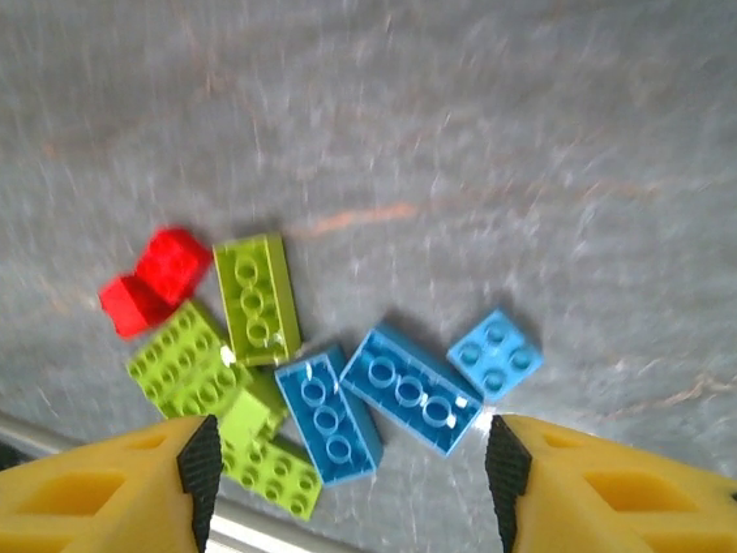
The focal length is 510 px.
[request] Setting something down next to the light blue lego near (x=495, y=355) but not between the short blue brick near (x=338, y=432) and the light blue lego near (x=495, y=355), which side of the light blue lego near (x=495, y=355) should it go, left or right?
[reply] right
[request] To keep a tool well away from the short blue brick near (x=338, y=432), on which side of the light blue lego near (x=495, y=355) should it wait, right or left in the image?
[reply] right
